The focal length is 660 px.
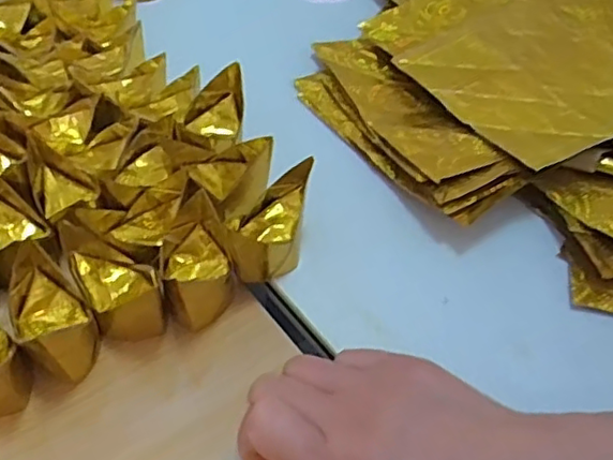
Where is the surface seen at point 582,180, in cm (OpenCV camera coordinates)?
(15.4, -2.7, 37.4)

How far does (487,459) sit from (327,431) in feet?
0.193

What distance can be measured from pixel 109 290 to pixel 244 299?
0.066m

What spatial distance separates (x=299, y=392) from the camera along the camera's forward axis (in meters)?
0.263

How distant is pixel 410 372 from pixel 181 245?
130mm

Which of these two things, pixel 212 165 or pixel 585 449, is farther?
pixel 212 165

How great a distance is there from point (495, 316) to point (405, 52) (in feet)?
0.638

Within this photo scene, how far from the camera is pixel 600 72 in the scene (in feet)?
1.308

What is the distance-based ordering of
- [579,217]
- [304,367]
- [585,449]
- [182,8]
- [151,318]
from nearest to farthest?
[585,449]
[304,367]
[151,318]
[579,217]
[182,8]

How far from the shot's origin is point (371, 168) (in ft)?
1.264

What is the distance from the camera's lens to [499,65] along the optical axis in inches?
16.06

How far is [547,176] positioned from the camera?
0.377 meters

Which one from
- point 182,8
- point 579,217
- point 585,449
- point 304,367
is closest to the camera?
point 585,449

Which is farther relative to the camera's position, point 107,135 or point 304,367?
point 107,135

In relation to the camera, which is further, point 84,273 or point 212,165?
point 212,165

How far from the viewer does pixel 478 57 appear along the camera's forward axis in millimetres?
418

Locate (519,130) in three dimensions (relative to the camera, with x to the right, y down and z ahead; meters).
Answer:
(0.120, -0.055, 0.380)

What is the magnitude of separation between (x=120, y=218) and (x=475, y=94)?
0.217 m

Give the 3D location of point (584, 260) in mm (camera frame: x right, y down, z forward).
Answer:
(144, 16, 342)

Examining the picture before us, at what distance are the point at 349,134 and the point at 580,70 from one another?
0.141 metres

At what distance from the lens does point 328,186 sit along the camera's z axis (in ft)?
1.251

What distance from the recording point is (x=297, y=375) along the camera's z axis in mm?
273

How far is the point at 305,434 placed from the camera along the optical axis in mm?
239
